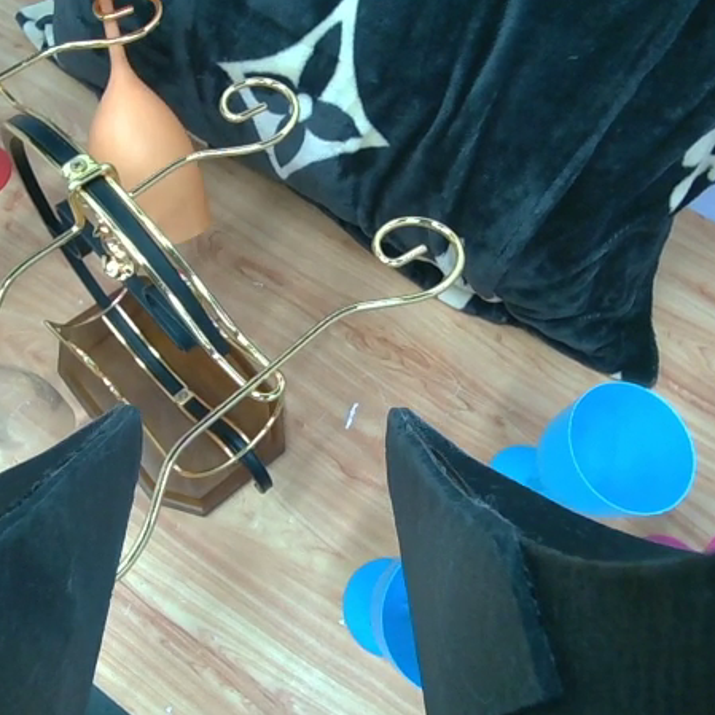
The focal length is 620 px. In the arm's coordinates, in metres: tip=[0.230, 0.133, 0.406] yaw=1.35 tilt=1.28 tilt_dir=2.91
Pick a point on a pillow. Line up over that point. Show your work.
Pillow: at (542, 107)
Spot straight below the gripper: (248, 558)
Gap right in the picture ≈ 0.177 m
Gap up in the picture ≈ 0.255 m
Picture right, in the arm's axes = (cos(yaw), sin(yaw)) = (cos(1.35), sin(1.35)) = (0.219, 0.976)
Picture up, in the arm's axes = (-sin(yaw), cos(yaw)) = (-0.976, 0.219)
Move = gap right * picture right + gap up * picture up = 0.177 * (0.219, 0.976) + 0.255 * (-0.976, 0.219) = (-0.210, 0.229) m
New position = tip + move = (0.230, 0.133) + (-0.210, 0.229) = (0.020, 0.362) m
Length of the move = sqrt((-0.210)^2 + 0.229^2) = 0.311 m
Lined up before moving (within 0.02 m)? 0.311 >= 0.02, so no
